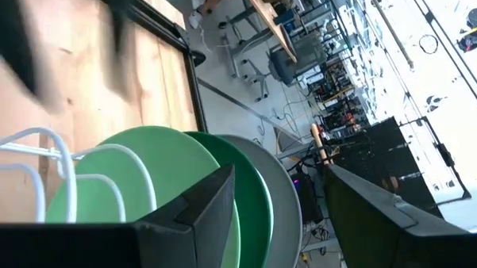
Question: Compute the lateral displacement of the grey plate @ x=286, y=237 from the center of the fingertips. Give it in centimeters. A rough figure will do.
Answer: right: 3 centimeters

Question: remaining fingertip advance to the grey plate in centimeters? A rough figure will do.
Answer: ~17 centimeters

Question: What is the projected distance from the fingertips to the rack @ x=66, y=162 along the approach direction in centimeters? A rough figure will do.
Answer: ~7 centimeters

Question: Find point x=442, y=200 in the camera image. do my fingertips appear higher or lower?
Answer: higher

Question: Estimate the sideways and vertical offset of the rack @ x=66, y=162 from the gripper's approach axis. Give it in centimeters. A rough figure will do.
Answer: left: 15 centimeters / down: 3 centimeters

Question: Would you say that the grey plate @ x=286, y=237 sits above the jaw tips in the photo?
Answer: no

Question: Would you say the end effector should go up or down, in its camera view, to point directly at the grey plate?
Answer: down

